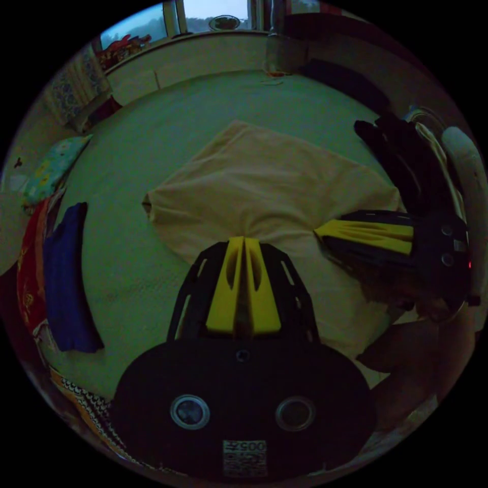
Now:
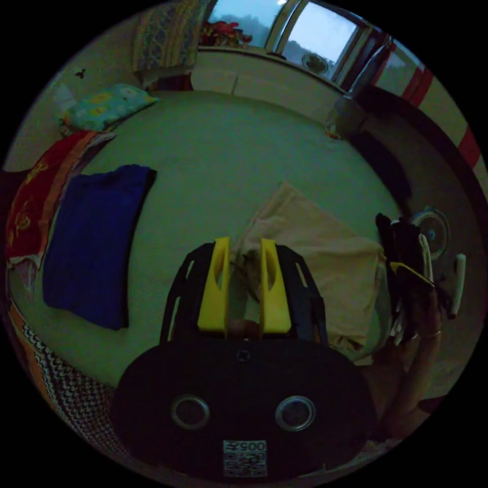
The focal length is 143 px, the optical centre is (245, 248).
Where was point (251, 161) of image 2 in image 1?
[165, 136]
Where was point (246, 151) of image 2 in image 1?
[161, 130]
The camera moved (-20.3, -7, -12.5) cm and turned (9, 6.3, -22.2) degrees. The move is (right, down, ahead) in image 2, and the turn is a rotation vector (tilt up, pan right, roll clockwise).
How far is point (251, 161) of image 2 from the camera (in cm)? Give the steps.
Match in image 1: (165, 136)
Lens distortion: too large to triangulate
Depth ≈ 55.5 cm
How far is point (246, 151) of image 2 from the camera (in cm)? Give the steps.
Match in image 1: (161, 130)
Lens distortion: too large to triangulate
Depth ≈ 58.4 cm
